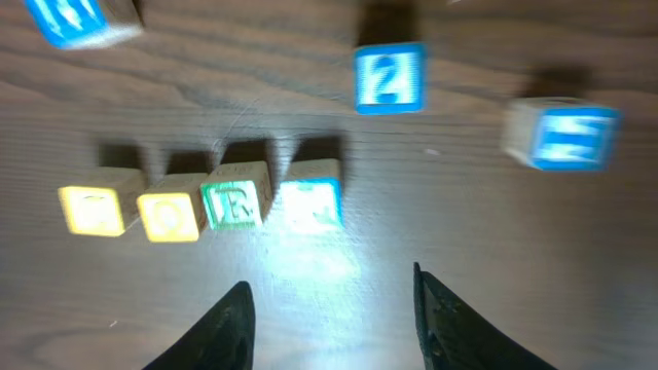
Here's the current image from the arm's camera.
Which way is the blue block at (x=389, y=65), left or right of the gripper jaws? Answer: Right
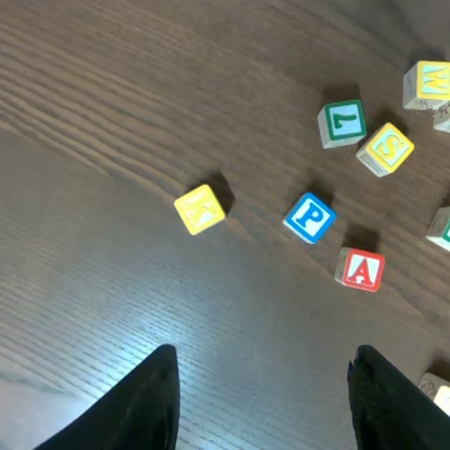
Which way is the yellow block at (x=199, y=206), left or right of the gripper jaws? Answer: Left
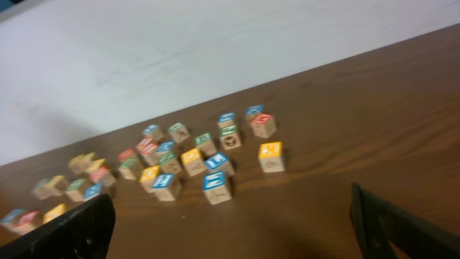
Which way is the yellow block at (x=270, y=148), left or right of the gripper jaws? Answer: Right
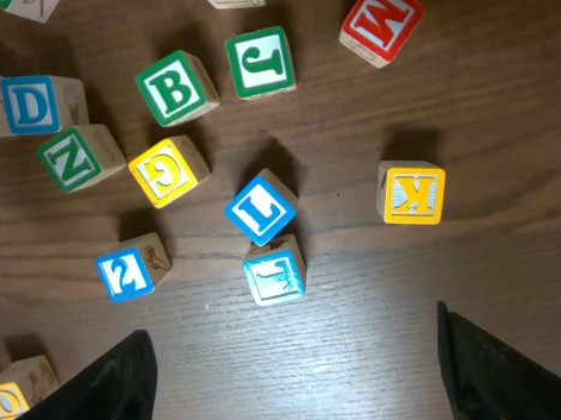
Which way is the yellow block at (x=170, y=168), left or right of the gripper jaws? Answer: Left
